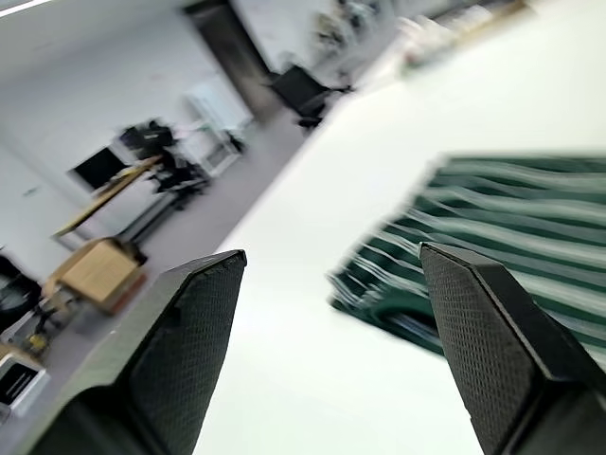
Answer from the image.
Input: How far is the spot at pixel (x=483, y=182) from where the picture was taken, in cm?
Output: About 33.7 centimeters
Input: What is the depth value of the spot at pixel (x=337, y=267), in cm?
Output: About 35.7 centimeters
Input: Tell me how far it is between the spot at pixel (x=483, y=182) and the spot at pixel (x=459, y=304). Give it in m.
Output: About 0.320 meters
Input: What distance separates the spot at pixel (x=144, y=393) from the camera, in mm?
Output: About 54 millimeters
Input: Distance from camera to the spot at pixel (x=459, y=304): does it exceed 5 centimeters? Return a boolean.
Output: True
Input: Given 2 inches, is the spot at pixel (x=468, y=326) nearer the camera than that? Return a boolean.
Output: False
